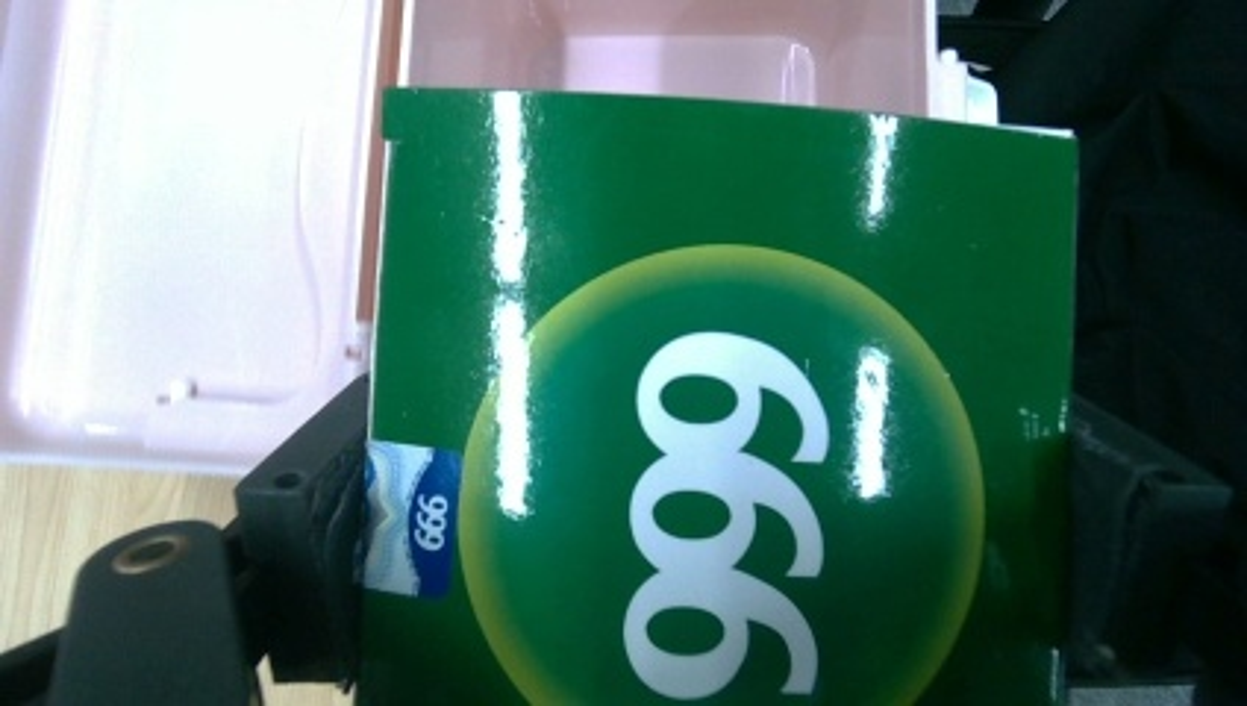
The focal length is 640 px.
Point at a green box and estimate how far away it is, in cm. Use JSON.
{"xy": [724, 339], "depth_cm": 7.2}
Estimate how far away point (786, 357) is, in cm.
7.2
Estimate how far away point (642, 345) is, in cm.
7.2
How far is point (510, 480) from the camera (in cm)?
7.2
